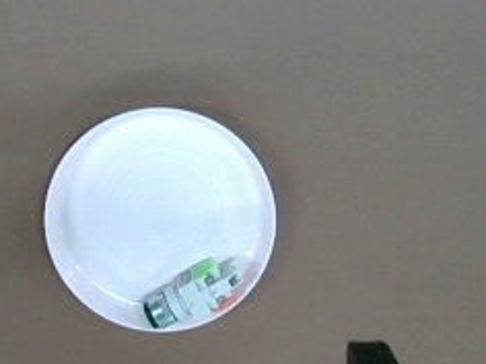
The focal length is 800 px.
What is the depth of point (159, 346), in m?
0.666
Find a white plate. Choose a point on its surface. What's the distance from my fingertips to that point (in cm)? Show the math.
Where the fingertips would meet: at (113, 358), depth ≈ 16.4 cm
White plate: at (157, 190), depth ≈ 64.6 cm
Forward = object depth - fingertip depth = 64.6 - 16.4 = 48.2 cm
Right of the fingertips ≈ 0.4 cm
Down from the fingertips ≈ 3.8 cm
Total distance = √(forward² + right² + down²) = √(48.2² + 0.4² + 3.8²) = 48.4 cm
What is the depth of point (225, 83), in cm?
63.9
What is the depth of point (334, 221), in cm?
65.0
